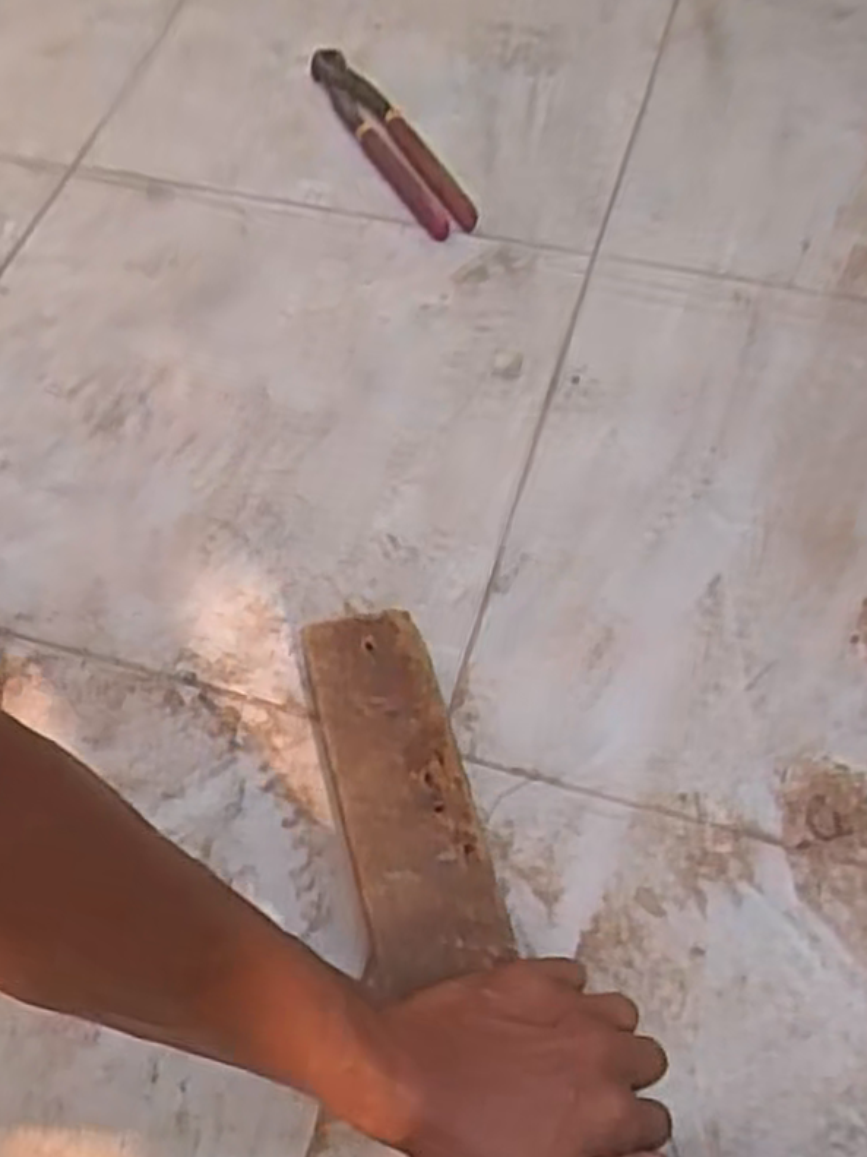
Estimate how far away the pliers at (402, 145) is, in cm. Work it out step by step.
Edge pixels: (315, 51), (463, 235)
True size across the line of sight ≈ 17.7 cm
Apparent size = √((463 − 315)² + (235 − 51)²) = 236 px
Focal length ≈ 1110 px
Distance = focal length × true size / apparent size = 1110 × 17.7 / 236 = 83.2 cm
